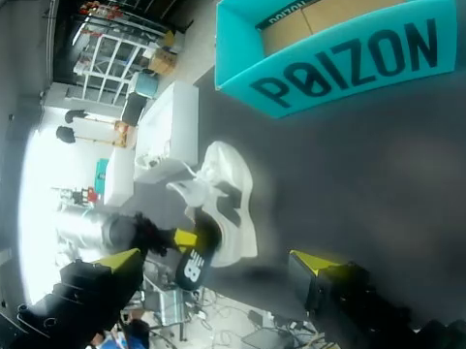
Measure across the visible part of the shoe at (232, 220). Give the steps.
True size ≈ 23.1 cm
Opposite edges: (201, 166), (253, 257)
Size in the image = √((253 - 201)² + (257 - 166)²) = 105 px
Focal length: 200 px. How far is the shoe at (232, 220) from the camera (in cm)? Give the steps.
Depth = focal length · true size / size in the image = 200 · 23.1 / 105 = 44.0 cm
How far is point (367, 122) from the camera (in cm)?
25.5
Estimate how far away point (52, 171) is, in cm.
331.7
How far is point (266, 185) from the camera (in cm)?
41.3
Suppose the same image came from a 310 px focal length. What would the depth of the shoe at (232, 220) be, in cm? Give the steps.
Depth = focal length · true size / size in the image = 310 · 23.1 / 105 = 68.2 cm
